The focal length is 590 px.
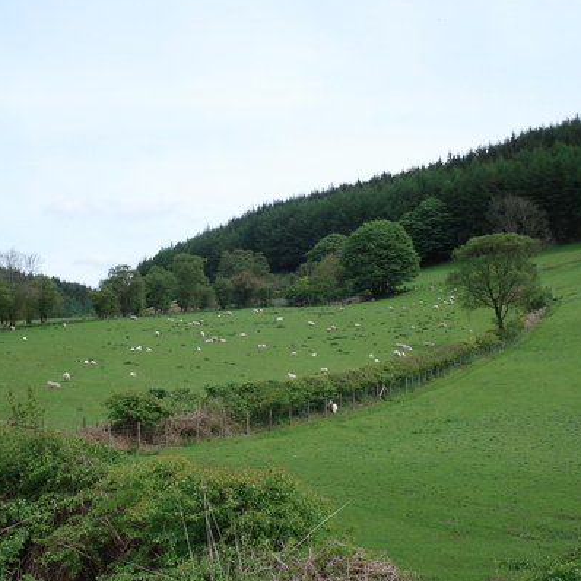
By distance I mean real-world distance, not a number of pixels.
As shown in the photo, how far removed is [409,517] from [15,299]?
6338 centimetres

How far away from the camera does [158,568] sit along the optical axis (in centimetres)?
1023

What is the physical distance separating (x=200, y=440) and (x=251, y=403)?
11.6 ft

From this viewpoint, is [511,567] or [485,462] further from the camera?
[485,462]

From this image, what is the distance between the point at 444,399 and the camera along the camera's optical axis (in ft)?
118

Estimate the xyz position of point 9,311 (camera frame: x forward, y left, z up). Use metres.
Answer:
(66.37, 32.14, -2.44)

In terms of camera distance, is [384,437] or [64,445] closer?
[64,445]

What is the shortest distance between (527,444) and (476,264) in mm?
28990

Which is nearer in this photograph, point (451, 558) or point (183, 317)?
point (451, 558)

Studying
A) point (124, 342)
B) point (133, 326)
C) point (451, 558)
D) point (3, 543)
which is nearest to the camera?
point (3, 543)

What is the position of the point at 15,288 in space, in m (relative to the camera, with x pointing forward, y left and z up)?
(71.57, 33.94, 0.24)

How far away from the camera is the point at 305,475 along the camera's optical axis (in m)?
22.7

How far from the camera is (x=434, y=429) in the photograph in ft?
98.0

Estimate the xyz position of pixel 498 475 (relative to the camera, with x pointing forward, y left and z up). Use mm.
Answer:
(21811, -7496, -6677)

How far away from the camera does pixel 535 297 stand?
176ft

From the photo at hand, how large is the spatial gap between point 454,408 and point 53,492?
25.0 meters

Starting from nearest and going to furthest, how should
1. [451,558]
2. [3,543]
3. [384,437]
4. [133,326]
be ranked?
[3,543] → [451,558] → [384,437] → [133,326]

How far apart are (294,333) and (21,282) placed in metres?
40.4

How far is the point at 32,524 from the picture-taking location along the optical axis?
1233 centimetres

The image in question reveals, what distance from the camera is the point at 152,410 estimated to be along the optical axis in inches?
1126

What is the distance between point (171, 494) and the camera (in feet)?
33.9

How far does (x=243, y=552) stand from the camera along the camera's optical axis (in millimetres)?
8922

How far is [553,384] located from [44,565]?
32.2m
